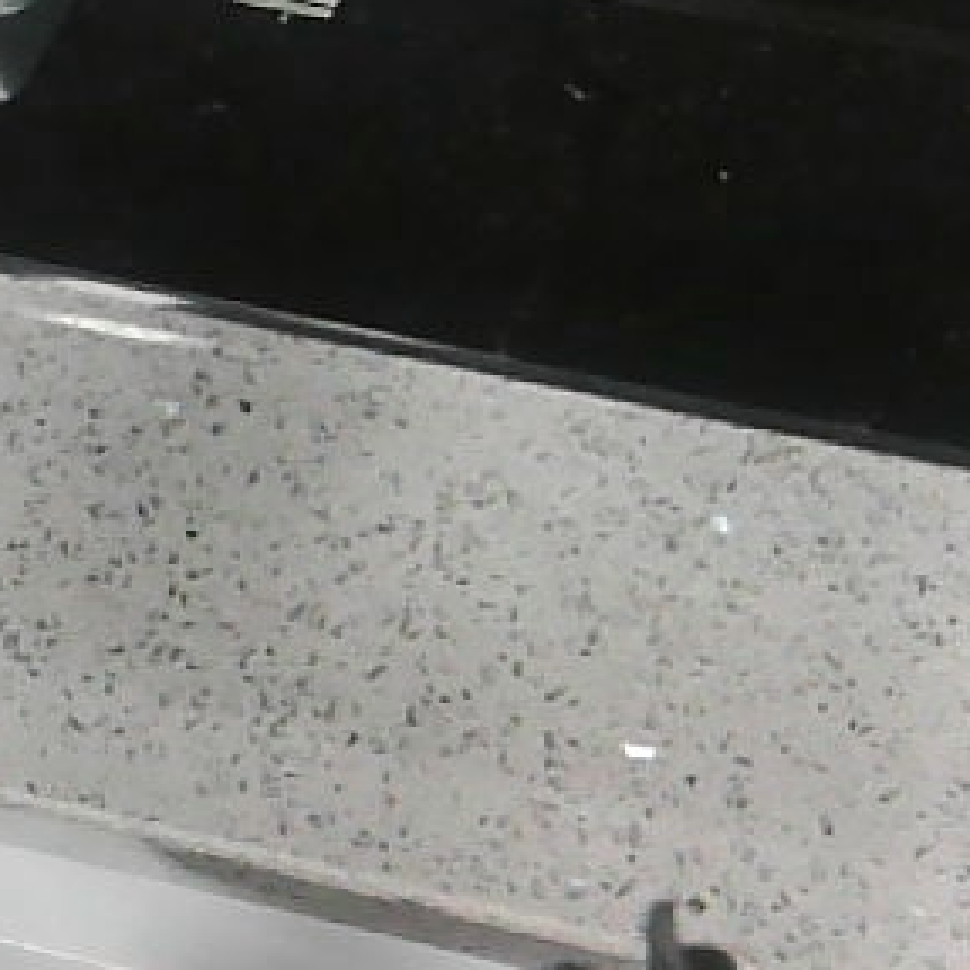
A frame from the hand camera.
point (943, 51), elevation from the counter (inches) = 0.0
